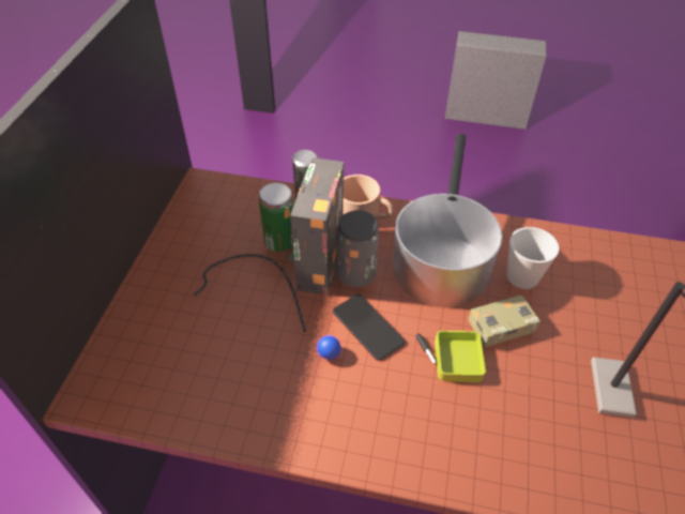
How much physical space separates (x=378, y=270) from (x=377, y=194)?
163 millimetres

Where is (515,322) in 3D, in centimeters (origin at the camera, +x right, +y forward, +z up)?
(31.5, 111.8, -12.0)

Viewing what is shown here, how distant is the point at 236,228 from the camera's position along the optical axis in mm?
1319

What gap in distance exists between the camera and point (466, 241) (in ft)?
4.234

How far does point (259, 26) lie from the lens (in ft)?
7.668

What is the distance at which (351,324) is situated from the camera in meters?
1.143

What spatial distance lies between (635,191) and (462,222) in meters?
1.375

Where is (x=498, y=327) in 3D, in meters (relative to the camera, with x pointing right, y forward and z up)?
(0.282, 1.111, -0.127)

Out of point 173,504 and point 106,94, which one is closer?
point 106,94

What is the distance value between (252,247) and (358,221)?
26.9 cm

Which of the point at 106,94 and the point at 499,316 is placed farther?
the point at 499,316

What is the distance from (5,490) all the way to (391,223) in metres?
1.187

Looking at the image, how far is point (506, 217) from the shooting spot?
4.420ft

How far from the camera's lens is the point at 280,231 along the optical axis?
1226 mm

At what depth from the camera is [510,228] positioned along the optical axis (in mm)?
1325

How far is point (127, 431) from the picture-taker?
1.009m

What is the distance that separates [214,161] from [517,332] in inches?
63.83

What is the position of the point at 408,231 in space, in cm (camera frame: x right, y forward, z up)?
(13.6, 126.5, 5.2)

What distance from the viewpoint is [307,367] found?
1.091 meters

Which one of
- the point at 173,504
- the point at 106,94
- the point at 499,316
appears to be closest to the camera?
the point at 106,94

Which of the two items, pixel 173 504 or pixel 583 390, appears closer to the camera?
pixel 583 390

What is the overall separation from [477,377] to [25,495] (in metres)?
1.207

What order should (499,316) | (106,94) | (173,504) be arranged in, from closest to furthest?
(106,94) → (499,316) → (173,504)
